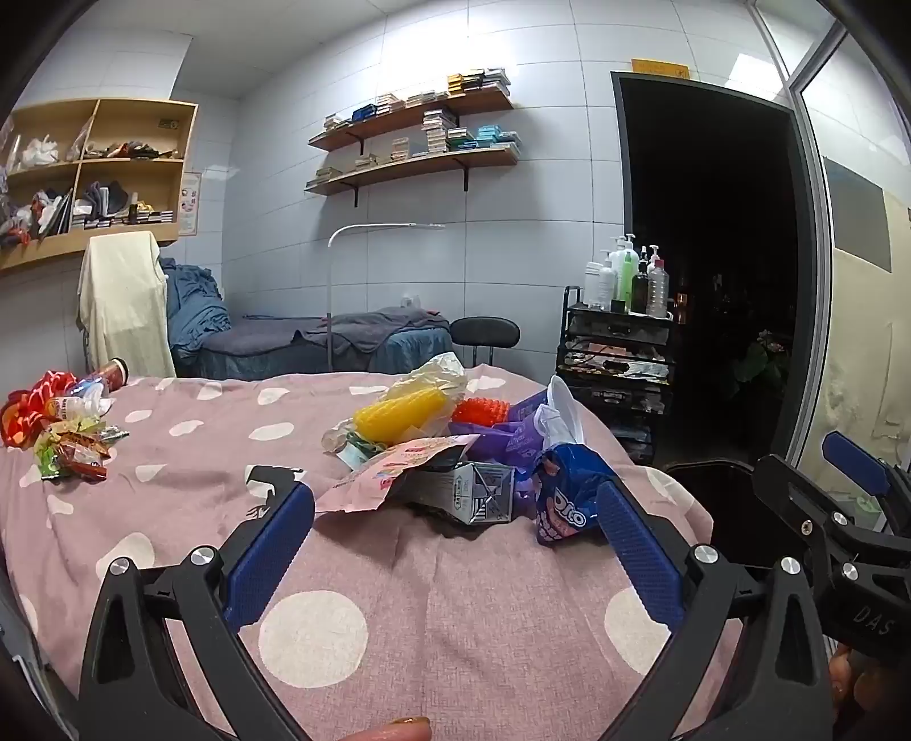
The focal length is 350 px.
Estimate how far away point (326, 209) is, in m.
1.878
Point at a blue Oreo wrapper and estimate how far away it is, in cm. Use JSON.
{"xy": [561, 502], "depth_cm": 19.2}
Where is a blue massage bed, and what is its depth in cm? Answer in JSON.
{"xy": [258, 365], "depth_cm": 129.1}
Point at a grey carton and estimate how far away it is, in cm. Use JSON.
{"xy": [462, 493], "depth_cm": 24.9}
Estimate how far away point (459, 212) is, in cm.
155.6
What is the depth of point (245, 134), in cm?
207.3
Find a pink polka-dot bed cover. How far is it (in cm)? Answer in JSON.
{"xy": [456, 599], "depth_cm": 16.8}
